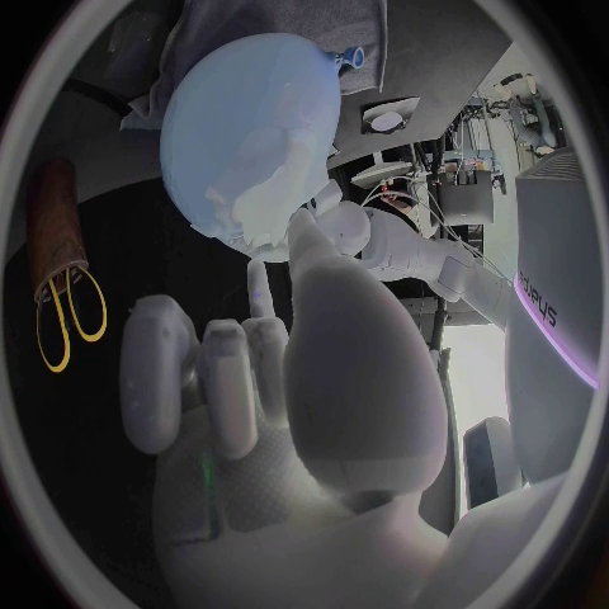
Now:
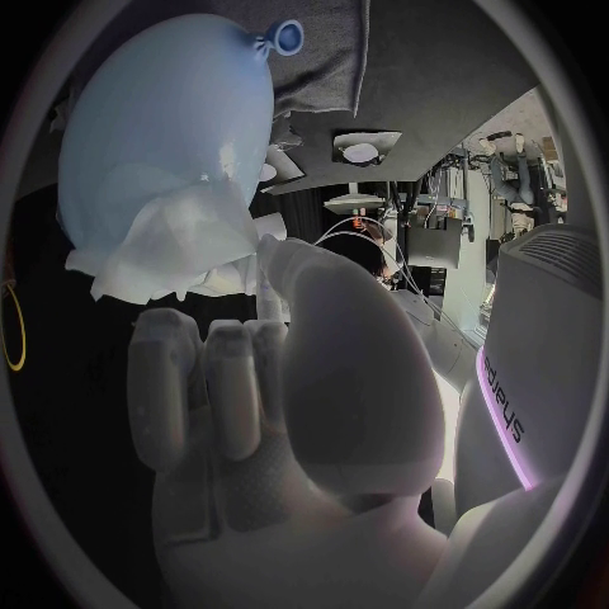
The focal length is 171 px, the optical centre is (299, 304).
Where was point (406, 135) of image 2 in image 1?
[424, 98]
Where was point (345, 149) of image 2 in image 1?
[373, 120]
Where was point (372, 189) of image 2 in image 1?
[397, 155]
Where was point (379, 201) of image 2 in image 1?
[406, 166]
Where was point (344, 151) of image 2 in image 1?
[372, 123]
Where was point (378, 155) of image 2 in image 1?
[402, 120]
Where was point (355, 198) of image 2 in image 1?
[382, 168]
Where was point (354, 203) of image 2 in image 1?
[381, 174]
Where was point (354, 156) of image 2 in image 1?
[381, 125]
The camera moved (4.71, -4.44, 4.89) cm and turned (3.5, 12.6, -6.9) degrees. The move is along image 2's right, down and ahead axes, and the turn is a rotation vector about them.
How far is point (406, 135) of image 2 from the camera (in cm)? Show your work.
In image 1: (424, 98)
Lens distortion: too large to triangulate
Depth by eye ≈ 23.1 cm
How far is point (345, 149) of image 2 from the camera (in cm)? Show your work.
In image 1: (373, 120)
Lens distortion: too large to triangulate
Depth by eye ≈ 31.4 cm
